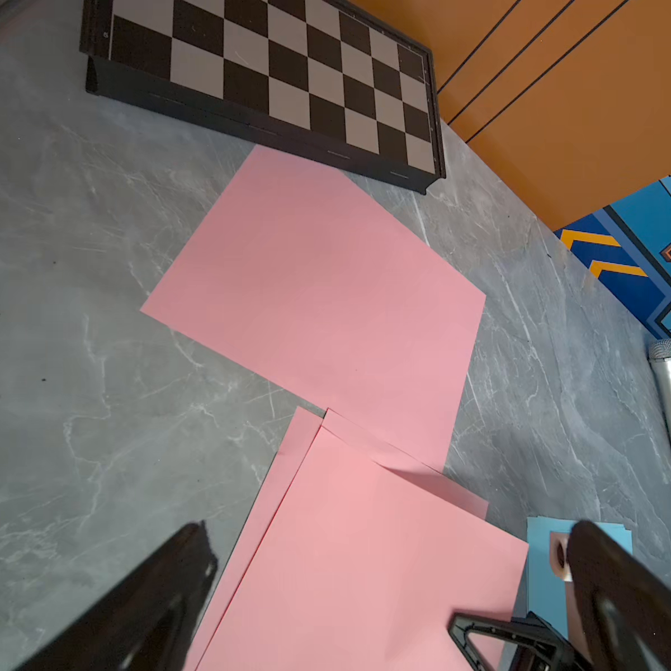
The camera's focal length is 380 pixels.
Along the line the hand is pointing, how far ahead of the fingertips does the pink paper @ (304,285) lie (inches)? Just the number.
10.1
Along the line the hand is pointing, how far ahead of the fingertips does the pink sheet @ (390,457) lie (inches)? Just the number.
7.8
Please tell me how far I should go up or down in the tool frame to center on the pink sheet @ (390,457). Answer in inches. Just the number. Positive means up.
-6.7
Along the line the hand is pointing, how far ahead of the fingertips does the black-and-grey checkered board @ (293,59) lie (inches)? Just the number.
13.2
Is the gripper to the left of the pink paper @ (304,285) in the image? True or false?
false
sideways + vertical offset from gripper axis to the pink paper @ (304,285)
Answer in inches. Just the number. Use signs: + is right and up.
(-3.1, -1.2)
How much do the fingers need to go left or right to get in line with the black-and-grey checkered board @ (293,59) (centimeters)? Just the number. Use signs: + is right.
-8.7
